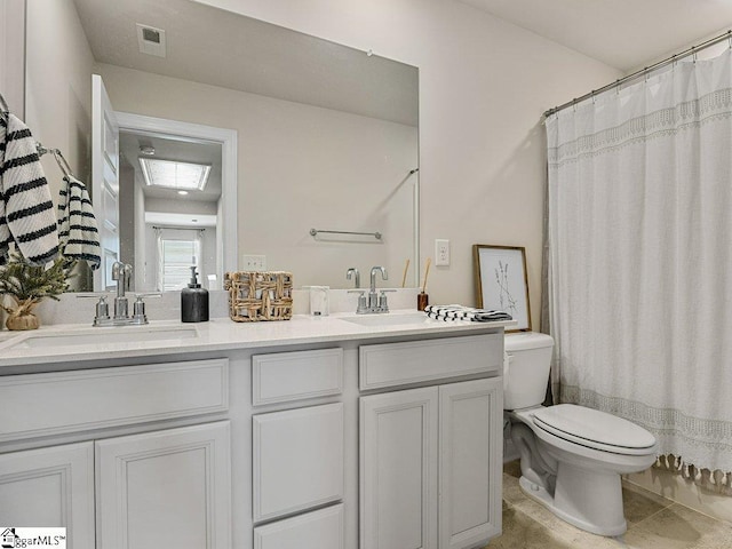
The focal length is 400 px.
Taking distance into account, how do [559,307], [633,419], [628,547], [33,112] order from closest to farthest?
[33,112]
[628,547]
[633,419]
[559,307]

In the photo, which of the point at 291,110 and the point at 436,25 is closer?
the point at 291,110

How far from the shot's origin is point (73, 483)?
89 centimetres

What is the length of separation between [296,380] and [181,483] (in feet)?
1.21

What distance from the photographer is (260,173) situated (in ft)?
5.34

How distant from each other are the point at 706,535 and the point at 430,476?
1.24 meters

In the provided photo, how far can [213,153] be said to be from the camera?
1547 mm

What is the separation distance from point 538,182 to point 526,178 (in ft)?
0.33

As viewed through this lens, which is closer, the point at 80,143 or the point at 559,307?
the point at 80,143

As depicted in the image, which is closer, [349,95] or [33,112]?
[33,112]

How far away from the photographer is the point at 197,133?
1.52 m

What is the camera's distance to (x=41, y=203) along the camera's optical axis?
3.21ft

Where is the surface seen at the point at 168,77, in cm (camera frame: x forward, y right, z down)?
(147, -73, -73)

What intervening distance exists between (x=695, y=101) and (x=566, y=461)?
1.62 meters

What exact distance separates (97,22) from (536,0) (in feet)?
6.57

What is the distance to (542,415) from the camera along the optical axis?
178 cm

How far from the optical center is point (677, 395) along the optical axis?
1.73 m

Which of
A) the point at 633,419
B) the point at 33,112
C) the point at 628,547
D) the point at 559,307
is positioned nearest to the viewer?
the point at 33,112

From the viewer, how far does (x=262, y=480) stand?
1089 millimetres

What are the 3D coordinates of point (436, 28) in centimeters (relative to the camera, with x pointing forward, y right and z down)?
(201, 35, -124)

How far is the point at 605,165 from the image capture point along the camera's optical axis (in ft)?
6.56

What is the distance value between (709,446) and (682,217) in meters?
0.95

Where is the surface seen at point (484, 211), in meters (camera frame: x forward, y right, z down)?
(2.15, 0.64, -0.34)
